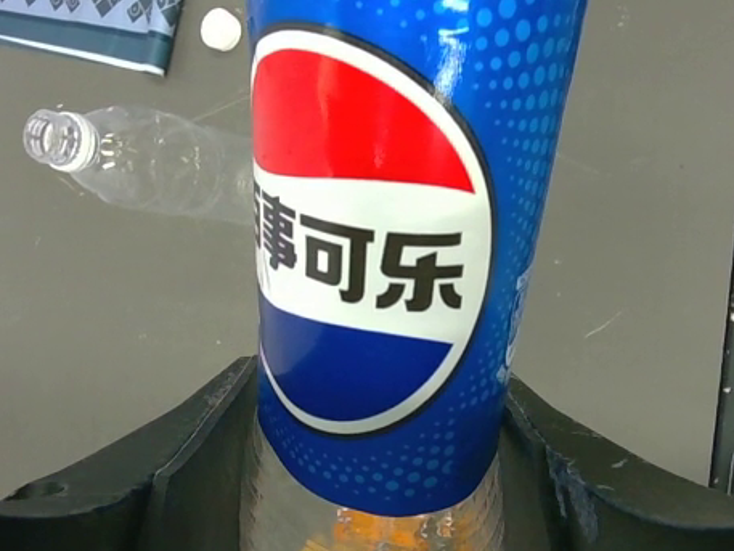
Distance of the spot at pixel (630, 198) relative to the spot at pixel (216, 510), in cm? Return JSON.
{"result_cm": 37}
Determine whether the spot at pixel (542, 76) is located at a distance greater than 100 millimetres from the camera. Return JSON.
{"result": false}
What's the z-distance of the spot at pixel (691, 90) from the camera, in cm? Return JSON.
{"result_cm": 38}
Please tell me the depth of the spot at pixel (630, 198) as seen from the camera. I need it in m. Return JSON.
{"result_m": 0.40}
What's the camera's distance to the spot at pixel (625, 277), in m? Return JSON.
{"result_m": 0.40}
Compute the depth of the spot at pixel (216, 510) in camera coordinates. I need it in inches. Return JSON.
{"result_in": 4}
